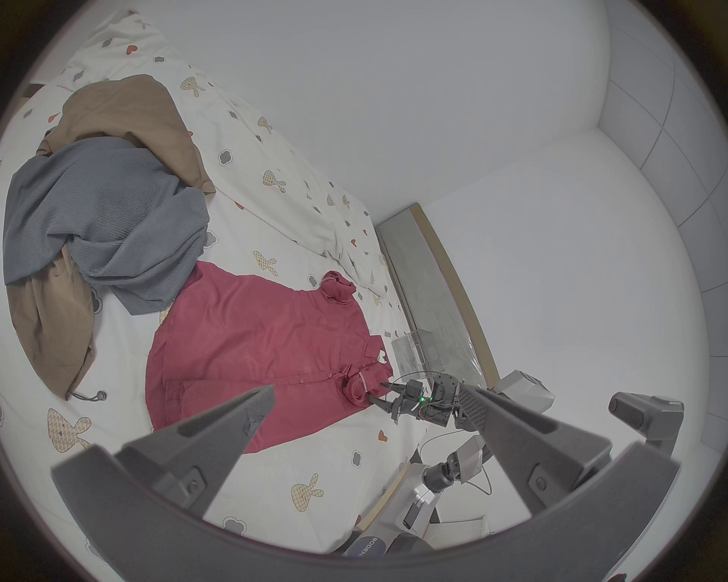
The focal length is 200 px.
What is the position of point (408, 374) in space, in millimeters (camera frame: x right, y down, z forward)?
(220, 406, 905)

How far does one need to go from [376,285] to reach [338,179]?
2.175 ft

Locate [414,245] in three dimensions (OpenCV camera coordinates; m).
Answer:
(0.370, -0.341, 1.401)

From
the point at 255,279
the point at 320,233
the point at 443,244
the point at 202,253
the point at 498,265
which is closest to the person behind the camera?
the point at 202,253

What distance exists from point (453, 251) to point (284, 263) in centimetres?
123.6

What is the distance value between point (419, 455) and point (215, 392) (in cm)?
77.8

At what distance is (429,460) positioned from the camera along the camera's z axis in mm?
600

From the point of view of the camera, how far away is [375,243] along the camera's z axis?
1.132 meters

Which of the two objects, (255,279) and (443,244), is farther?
(443,244)

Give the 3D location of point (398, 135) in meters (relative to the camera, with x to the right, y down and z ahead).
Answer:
(0.185, -0.830, 0.866)

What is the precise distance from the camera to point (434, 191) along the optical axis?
1.373 metres

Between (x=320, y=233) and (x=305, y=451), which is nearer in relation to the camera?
(x=305, y=451)

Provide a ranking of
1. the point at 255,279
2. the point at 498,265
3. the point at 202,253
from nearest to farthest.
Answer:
the point at 202,253
the point at 255,279
the point at 498,265

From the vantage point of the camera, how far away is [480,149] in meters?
1.031

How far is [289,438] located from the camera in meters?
0.308

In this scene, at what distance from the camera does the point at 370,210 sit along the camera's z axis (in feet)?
4.589

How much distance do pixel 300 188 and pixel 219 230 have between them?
0.358 metres

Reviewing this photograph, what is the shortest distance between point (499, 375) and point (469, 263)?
78.9cm

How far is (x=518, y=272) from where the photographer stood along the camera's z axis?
113.0 cm

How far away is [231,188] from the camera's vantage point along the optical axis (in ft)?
1.441

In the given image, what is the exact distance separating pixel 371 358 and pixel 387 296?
438mm

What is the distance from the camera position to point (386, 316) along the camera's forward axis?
1.003m

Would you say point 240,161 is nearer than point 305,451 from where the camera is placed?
No
